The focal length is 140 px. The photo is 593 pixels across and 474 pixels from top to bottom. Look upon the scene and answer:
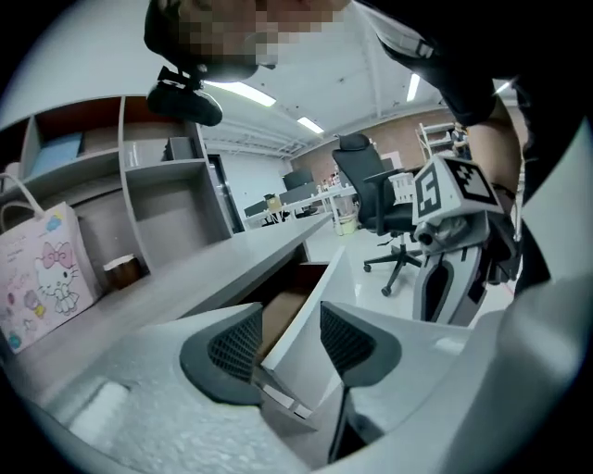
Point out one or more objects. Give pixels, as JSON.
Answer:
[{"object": "black swivel chair", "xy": [375, 190]}, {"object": "white flat-fronted desk drawer", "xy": [310, 296]}, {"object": "pink gift bag", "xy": [43, 273]}]

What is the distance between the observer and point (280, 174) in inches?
194.85

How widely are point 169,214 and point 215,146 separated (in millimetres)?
3524

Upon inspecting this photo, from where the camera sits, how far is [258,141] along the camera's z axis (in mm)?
3607

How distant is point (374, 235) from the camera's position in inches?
74.51

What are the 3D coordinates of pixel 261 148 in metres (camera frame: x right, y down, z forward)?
(-0.985, -2.709, 3.961)

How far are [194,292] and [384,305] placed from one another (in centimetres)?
106.4

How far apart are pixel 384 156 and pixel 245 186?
3413mm

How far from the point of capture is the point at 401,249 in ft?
3.171

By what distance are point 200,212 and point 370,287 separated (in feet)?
4.002

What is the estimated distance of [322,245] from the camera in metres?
2.274

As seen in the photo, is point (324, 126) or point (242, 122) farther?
point (324, 126)

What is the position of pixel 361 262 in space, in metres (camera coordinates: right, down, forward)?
(0.736, 0.304, 1.394)

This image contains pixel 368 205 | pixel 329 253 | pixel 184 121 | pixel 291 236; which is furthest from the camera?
pixel 329 253

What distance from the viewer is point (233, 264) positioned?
5.86 inches

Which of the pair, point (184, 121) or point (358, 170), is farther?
point (358, 170)

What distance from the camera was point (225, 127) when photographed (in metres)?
2.294

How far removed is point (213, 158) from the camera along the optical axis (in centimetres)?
307.3
